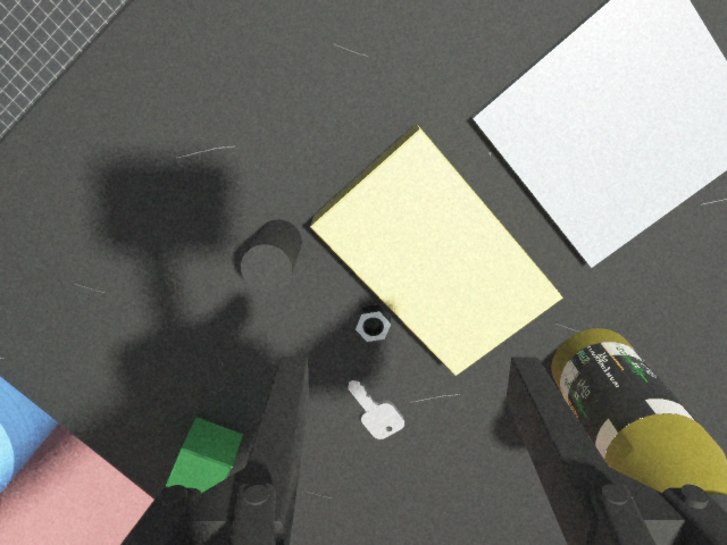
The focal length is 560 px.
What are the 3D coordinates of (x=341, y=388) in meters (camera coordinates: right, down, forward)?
(-0.012, 0.065, 0.310)

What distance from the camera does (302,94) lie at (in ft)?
0.825

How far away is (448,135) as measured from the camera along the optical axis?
257 mm

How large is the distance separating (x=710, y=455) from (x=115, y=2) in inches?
39.10

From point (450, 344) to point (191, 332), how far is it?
0.137 metres

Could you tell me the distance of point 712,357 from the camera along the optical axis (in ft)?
0.983

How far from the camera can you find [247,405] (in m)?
0.315

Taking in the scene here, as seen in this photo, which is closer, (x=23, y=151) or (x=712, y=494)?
(x=712, y=494)

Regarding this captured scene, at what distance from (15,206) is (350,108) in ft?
0.561

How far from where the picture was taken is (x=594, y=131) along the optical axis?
0.249 meters

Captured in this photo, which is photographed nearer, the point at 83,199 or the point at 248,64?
the point at 248,64

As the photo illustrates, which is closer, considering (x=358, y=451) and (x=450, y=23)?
(x=450, y=23)

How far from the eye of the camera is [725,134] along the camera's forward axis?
24.9 cm

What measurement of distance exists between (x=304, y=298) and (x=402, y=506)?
0.151m

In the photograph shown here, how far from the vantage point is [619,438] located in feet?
0.745

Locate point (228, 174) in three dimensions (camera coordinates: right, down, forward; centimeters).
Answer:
(-6.4, -4.7, 26.5)

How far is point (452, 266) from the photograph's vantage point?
0.852 feet
